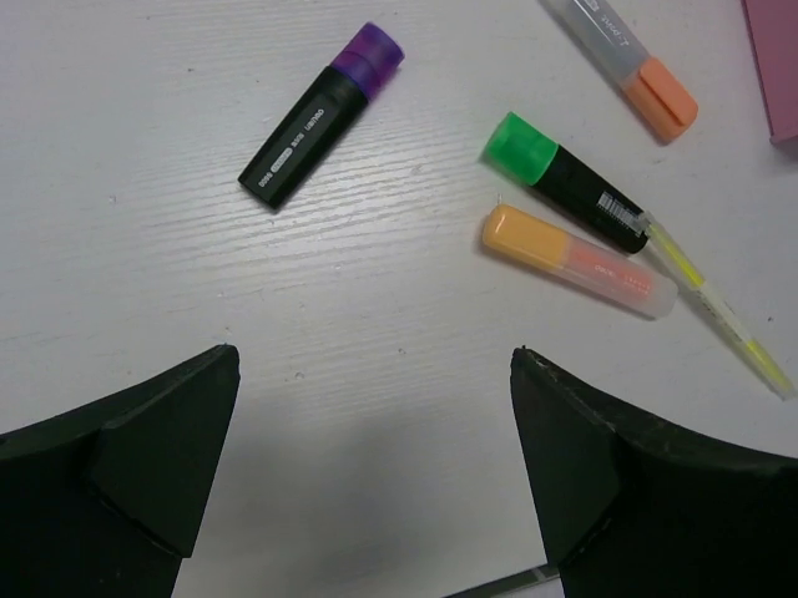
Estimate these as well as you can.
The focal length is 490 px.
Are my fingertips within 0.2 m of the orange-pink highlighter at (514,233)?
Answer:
yes
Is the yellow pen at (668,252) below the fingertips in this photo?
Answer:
no
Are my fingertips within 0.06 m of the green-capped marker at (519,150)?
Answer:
no
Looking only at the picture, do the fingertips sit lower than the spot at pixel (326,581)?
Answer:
no
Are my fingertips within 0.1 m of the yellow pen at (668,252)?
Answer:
no
